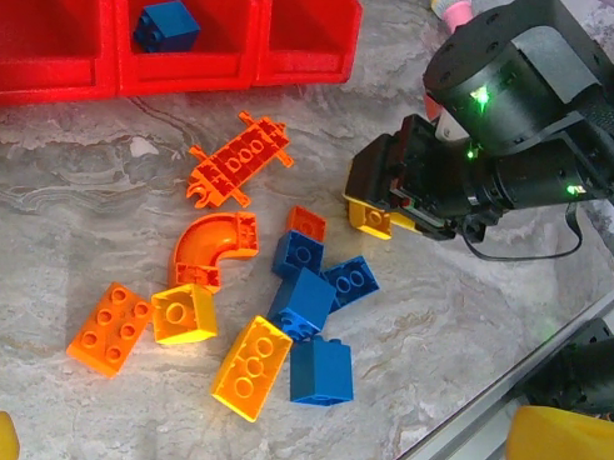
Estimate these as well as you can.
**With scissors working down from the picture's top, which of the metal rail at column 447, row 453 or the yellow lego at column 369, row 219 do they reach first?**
the yellow lego

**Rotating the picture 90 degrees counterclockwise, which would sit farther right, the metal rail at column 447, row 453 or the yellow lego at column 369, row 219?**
the metal rail

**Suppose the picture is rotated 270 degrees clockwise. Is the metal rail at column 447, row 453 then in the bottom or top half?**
top

